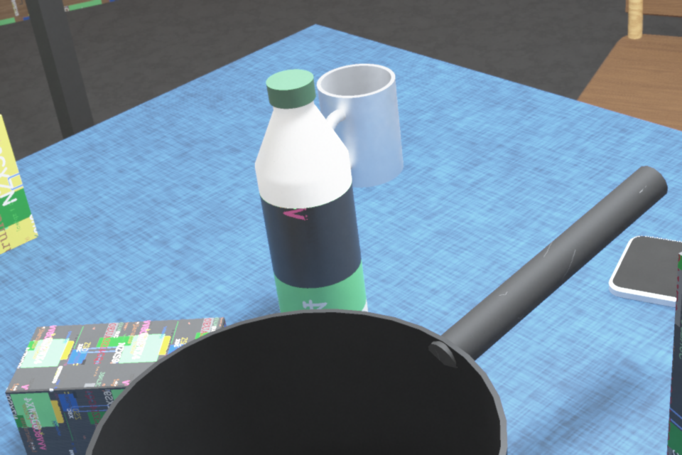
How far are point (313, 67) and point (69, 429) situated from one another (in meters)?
0.603

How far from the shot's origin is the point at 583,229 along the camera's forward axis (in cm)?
60.6

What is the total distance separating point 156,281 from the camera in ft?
2.799

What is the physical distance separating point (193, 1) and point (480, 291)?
11.240 feet

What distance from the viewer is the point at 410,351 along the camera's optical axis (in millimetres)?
590

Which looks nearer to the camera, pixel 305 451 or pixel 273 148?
pixel 305 451

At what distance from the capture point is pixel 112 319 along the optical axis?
0.817 metres

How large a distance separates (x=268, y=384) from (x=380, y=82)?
0.397 meters

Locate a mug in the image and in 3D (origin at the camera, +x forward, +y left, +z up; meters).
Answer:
(364,120), at (0.907, -0.020, 0.088)

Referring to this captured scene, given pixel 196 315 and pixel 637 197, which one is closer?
pixel 637 197

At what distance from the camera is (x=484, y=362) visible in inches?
28.65

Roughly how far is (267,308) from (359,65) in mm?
254

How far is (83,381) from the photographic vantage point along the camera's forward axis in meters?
0.641

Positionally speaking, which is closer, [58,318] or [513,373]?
[513,373]

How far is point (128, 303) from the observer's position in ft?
2.730

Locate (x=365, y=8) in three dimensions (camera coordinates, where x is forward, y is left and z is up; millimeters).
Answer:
(3794, -84, 754)

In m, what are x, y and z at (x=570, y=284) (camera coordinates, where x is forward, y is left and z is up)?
(0.790, -0.164, -0.041)

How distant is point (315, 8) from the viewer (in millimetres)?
3849
